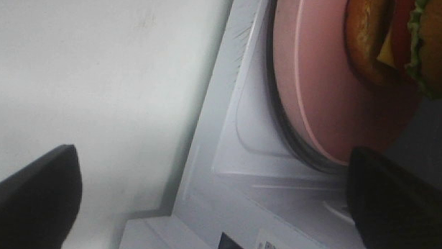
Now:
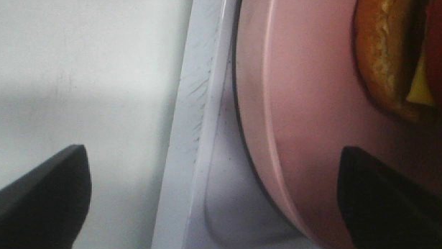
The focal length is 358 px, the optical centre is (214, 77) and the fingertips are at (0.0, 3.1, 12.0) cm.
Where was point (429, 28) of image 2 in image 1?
[396, 10]
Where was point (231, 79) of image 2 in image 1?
[264, 31]
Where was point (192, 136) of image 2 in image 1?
[235, 64]
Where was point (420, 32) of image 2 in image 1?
[390, 14]
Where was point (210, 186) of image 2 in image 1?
[241, 100]
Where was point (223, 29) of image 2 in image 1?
out of view
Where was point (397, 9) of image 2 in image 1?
out of view
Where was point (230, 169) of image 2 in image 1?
[254, 94]
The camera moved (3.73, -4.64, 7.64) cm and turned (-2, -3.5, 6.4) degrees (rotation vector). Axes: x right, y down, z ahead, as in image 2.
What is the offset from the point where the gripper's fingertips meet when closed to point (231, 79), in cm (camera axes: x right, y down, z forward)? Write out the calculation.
Same point in image 1: (264, 31)
Lens distortion: small
Without the rotation = (264, 31) rotated by (2, 3.5, -6.4) degrees = (281, 11)
Parallax in y = 11 - 79 = -68 px
Pixels from centre = 11 - 77 = -66 px
Depth = (focal length · move down - pixels from centre · move ahead) / parallax = (358 · (-4.64) - (-66) · 7.64) / (-68) = (-1661.12 - (-504.24)) / (-68) = -1156.88 / (-68) = 17.0 cm
Right of the camera = (x - centre x) · depth / focal length = (231 - 214) · 17.0 / 358 = 0.8 cm
Down from the camera = (y - centre y) · depth / focal length = (79 - 77) · 17.0 / 358 = 0.1 cm
From the fingertips = (right, down, depth) - fingertips = (0.8, 0.1, 17.0) - (0.0, 3.1, 12.0) = (0.8, -3.0, 5.0) cm
If I closed now, would that point be between the fingertips? no
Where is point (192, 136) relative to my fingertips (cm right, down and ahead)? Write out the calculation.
Same point in image 1: (235, 64)
Lens distortion: small
Without the rotation = (235, 64) rotated by (2, 3.5, -6.4) degrees = (255, 48)
Parallax in y = 48 - 136 = -88 px
Pixels from centre = 48 - 77 = -29 px
Depth = (focal length · move down - pixels from centre · move ahead) / parallax = (358 · (-4.64) - (-29) · 7.64) / (-88) = (-1661.12 - (-221.56)) / (-88) = -1439.56 / (-88) = 16.4 cm
Right of the camera = (x - centre x) · depth / focal length = (192 - 214) · 16.4 / 358 = -1.0 cm
Down from the camera = (y - centre y) · depth / focal length = (136 - 77) · 16.4 / 358 = 2.7 cm
From the fingertips = (right, down, depth) - fingertips = (-1.0, 2.7, 16.4) - (0.0, 3.1, 12.0) = (-1.0, -0.4, 4.4) cm
If I closed now, would that point be between the fingertips? no
